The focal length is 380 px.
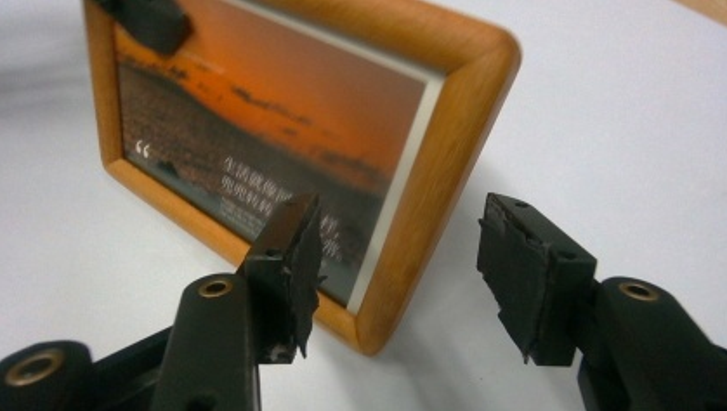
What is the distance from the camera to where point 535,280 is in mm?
71

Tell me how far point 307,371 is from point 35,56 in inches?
11.75

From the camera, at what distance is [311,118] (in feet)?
0.425

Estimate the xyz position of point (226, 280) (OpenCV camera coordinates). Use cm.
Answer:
(-2.5, 1.4, 6.8)

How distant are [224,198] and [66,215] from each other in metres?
0.100

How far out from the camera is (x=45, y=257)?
18.4 centimetres

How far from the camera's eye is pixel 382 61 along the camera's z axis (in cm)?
11.0

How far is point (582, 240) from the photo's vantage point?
7.02 inches

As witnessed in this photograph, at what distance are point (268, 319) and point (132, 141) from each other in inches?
6.14

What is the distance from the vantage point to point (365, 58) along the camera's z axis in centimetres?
11.2

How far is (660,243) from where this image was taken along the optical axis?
0.176 metres

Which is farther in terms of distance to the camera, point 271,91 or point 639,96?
point 639,96

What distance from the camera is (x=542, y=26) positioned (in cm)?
26.6

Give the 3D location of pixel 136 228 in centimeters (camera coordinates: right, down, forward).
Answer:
(-11.6, 1.1, 19.1)

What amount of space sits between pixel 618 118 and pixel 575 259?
19.7cm

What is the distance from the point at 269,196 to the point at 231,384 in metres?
0.105

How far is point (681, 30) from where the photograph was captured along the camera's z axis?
0.844 ft

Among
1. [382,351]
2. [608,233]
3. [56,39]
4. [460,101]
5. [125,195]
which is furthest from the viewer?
[56,39]

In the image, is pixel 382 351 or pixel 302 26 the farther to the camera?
pixel 382 351

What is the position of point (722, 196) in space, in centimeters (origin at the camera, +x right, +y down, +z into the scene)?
(18.0, -0.4, 18.8)

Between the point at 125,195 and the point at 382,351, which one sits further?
the point at 125,195

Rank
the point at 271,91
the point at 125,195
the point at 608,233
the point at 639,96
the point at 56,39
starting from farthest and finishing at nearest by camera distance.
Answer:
the point at 56,39, the point at 639,96, the point at 125,195, the point at 608,233, the point at 271,91

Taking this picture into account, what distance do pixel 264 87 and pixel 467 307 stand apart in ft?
0.401
